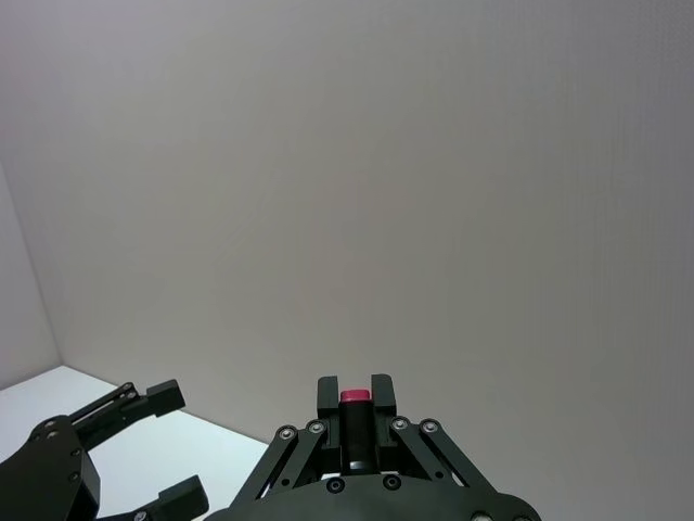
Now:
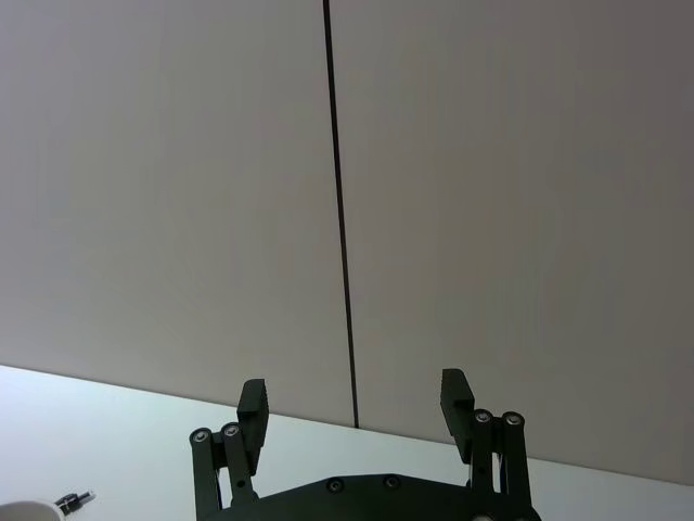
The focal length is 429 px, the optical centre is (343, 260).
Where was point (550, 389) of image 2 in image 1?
out of view
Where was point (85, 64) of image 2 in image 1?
[448, 52]
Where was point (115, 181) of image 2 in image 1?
[445, 213]
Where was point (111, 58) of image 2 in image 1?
[494, 35]
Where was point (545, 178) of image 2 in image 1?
out of view
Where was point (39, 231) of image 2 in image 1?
[312, 281]
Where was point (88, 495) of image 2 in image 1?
out of view
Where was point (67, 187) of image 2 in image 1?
[369, 223]
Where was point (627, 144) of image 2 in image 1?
out of view
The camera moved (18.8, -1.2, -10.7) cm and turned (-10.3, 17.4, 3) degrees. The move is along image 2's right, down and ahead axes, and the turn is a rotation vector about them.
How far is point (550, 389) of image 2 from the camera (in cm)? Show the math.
Match in image 1: out of view, so can't triangulate
Estimated depth ≈ 36.4 cm
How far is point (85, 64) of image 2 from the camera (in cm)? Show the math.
Match in image 1: (448, 52)
Lens distortion: small
Corrected for the turn = (448, 52) rotated by (10.3, -17.4, -3) degrees = (306, -49)
Shift in x = 306 - 85 = 221 px
Pixels from centre = 306 - 343 = -37 px
Depth = (focal length * move right - pixels from centre * move ahead) / shift = (429 * 18.8 - (-37) * (-10.7)) / 221 = (8065.2 - 395.9) / 221 = 7669.3 / 221 = 34.7 cm
